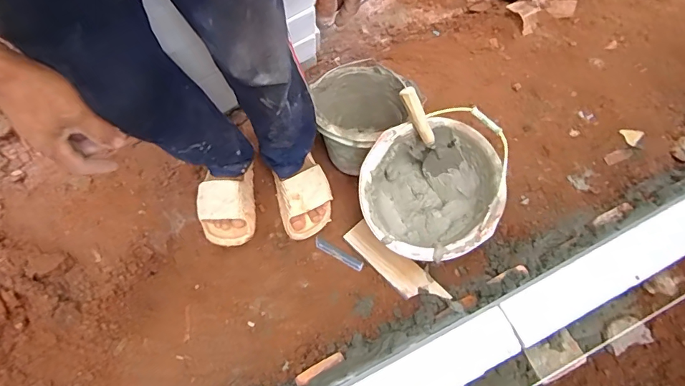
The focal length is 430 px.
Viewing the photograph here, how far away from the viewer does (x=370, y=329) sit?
91.9 cm

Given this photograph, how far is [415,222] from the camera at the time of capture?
3.115 feet

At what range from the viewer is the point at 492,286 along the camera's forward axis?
898 mm

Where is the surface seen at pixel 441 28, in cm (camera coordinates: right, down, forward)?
(31.3, -52.2, 135.3)

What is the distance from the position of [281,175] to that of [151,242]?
0.322m

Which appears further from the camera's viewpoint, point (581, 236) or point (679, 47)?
point (679, 47)

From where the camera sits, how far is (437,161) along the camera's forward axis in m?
0.946

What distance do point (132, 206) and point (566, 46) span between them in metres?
1.198

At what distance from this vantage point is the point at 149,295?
932 mm

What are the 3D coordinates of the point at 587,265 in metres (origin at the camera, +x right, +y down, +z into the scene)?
(0.420, 0.123, 0.729)

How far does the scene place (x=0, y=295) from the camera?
2.446ft

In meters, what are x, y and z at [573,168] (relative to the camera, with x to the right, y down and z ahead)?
(0.578, -0.062, 1.065)

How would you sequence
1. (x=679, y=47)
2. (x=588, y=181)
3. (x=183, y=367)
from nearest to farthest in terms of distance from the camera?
(x=183, y=367), (x=588, y=181), (x=679, y=47)

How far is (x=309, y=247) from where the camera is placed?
3.317ft

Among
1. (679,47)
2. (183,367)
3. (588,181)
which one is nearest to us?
(183,367)

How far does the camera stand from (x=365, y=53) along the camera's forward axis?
1.313m

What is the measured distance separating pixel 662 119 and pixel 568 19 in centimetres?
37.2

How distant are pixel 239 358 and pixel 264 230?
291mm

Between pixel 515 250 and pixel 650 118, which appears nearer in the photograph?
pixel 515 250

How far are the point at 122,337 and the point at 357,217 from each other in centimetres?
56.7

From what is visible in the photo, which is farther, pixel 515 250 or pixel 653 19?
pixel 653 19

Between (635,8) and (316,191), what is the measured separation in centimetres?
100.7

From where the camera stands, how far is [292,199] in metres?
0.990
